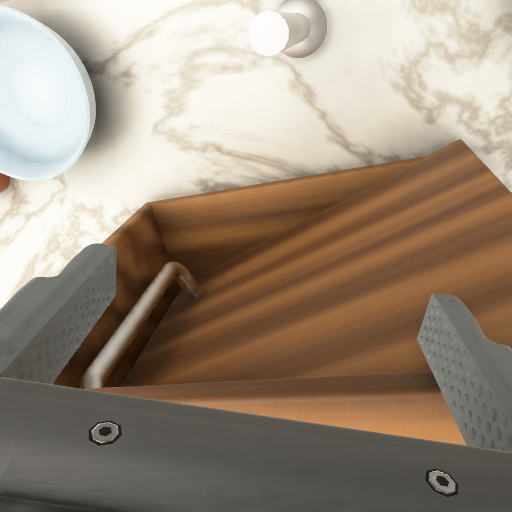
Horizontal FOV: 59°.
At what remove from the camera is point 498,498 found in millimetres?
66

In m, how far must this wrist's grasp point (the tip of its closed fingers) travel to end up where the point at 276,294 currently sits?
0.159

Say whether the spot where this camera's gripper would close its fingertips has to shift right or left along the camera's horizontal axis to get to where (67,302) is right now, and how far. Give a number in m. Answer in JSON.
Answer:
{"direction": "left", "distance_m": 0.056}

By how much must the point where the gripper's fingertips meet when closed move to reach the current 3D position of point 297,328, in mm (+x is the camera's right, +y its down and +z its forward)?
(19, 29, 102)

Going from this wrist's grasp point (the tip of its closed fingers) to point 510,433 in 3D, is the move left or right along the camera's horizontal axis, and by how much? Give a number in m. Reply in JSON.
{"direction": "right", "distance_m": 0.052}

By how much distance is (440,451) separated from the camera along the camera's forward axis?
0.239ft

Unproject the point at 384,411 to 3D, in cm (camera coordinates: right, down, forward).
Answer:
(4.6, 5.6, 16.2)

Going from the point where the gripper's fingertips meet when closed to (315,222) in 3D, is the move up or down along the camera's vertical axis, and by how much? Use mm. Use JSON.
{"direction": "up", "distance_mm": 43}

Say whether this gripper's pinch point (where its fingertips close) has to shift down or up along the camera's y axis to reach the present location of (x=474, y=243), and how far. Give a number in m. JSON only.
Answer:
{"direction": "up", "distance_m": 0.020}

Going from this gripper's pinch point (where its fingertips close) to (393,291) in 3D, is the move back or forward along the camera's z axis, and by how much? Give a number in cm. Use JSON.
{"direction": "forward", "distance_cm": 7.7}

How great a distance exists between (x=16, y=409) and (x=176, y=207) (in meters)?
0.381

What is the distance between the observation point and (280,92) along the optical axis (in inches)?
15.22

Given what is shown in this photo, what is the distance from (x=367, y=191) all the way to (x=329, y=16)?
0.465ft

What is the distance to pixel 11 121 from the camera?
0.429 meters

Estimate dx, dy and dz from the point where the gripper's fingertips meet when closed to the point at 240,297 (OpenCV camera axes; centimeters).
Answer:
(-1.7, 1.9, 19.2)

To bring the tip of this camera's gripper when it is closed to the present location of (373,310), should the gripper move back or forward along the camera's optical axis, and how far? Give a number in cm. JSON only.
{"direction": "forward", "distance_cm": 7.3}

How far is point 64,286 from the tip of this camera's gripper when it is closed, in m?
0.069

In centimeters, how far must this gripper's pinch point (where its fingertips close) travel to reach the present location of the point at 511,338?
9.2

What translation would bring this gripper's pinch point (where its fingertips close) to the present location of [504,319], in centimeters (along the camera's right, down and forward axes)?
(9.3, 1.2, 1.6)

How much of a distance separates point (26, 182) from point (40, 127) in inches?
2.75
